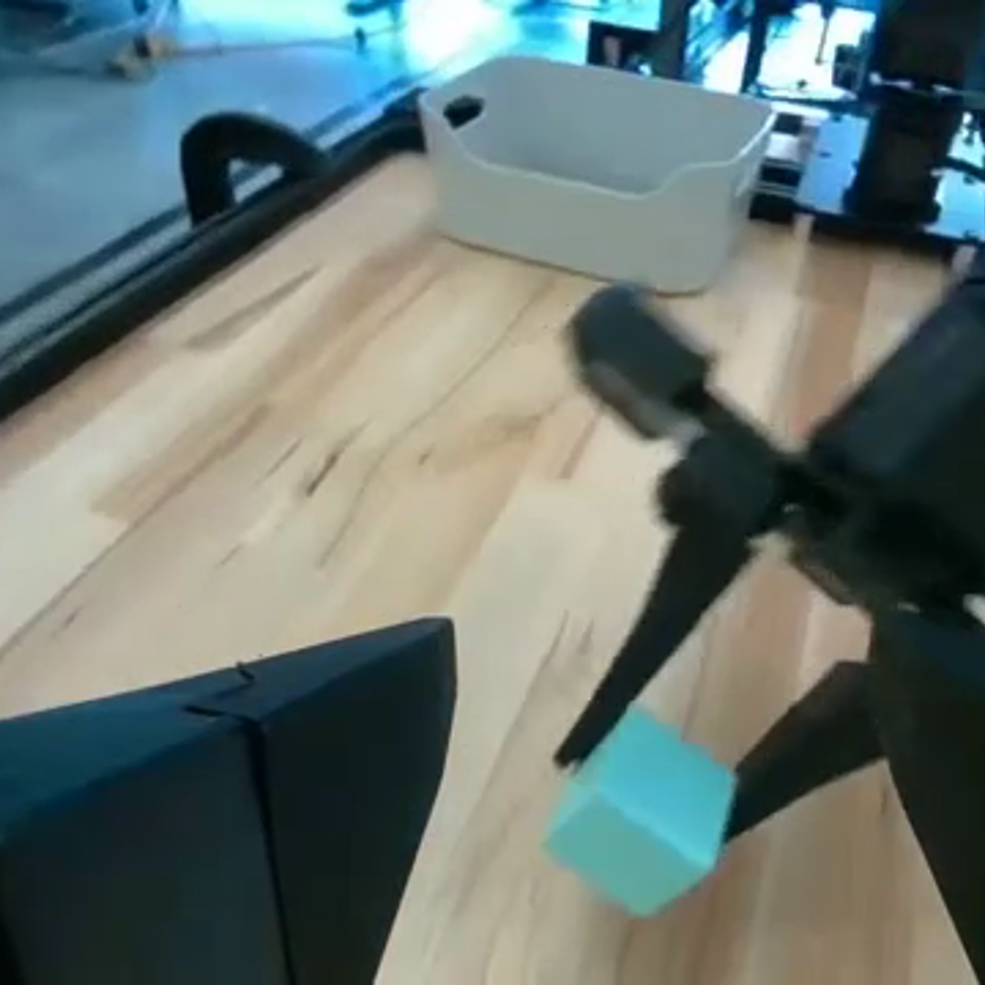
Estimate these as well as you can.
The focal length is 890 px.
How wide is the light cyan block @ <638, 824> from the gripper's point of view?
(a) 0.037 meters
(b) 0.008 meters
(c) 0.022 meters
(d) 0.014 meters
(a)

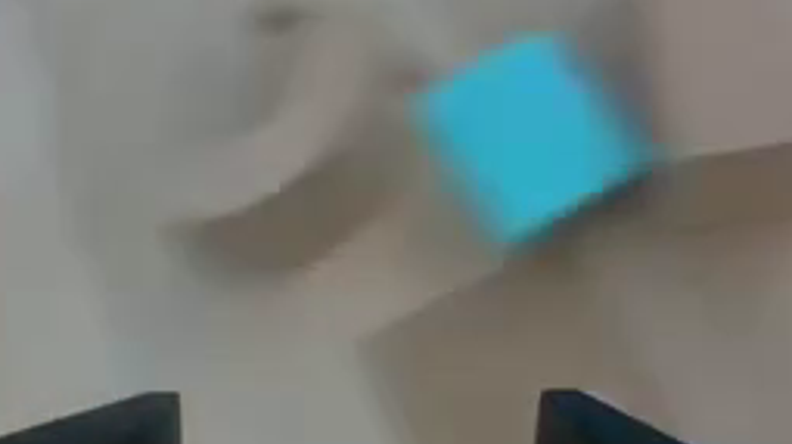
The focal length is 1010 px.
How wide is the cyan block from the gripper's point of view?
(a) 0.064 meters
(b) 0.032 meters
(b)

